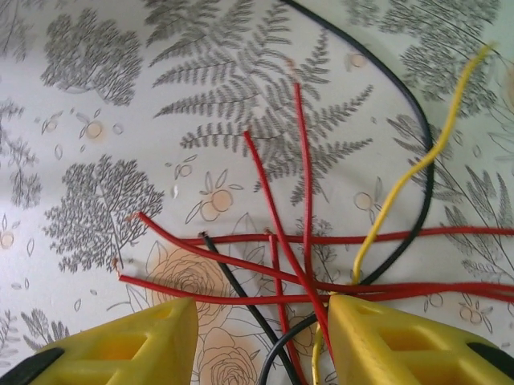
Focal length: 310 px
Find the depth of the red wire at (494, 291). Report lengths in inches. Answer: 5.1
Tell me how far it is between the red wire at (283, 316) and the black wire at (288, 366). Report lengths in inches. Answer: 0.8
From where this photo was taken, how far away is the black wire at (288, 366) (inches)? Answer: 5.2
